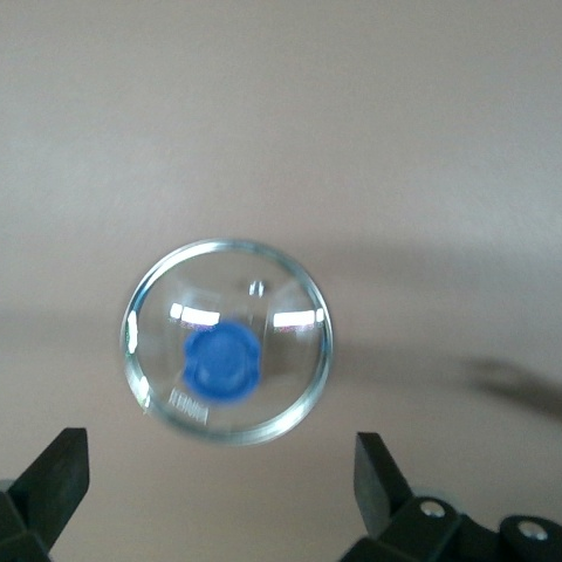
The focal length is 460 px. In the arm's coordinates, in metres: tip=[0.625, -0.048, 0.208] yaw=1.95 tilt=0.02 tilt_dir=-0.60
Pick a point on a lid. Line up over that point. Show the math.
Lid: at (227, 334)
Where the gripper would land: (239, 352)
Gap right in the picture: about -0.008 m
Gap up in the picture: about 0.013 m
Picture right, in the arm's axes = (cos(yaw), sin(yaw)) = (cos(1.95), sin(1.95)) = (-0.370, 0.929)
Picture up, in the arm's axes = (-sin(yaw), cos(yaw)) = (-0.929, -0.370)
Move = gap right * picture right + gap up * picture up = -0.008 * (-0.370, 0.929) + 0.013 * (-0.929, -0.370) = (-0.009, -0.012) m
Goal = tip + move = (0.625, -0.048) + (-0.009, -0.012) = (0.616, -0.060) m
Length of the move = sqrt((-0.009)^2 + (-0.012)^2) = 0.015 m
Lined up already (within 0.02 m)? 0.015 < 0.02, so yes
